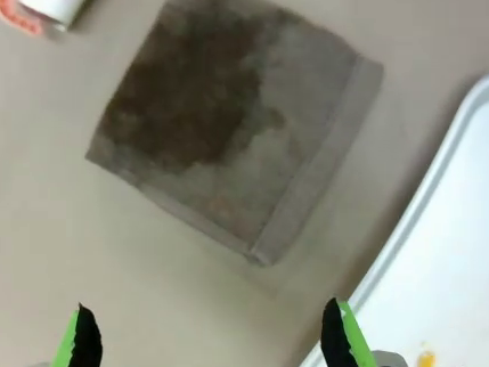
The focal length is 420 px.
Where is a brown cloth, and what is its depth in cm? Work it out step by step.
Position in the image: (235, 113)
Edge pixels: (177, 216), (292, 12)
Span in pixels = √((292 − 177)² + (216 − 12)²) = 234 px
Real span ≈ 16.5 cm
Distance = focal length × real span / span in pixels = 420 × 16.5 / 234 = 29.6 cm
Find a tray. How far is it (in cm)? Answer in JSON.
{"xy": [461, 279], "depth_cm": 25.0}
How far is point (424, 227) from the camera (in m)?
0.255
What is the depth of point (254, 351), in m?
0.295
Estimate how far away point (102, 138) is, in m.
0.297
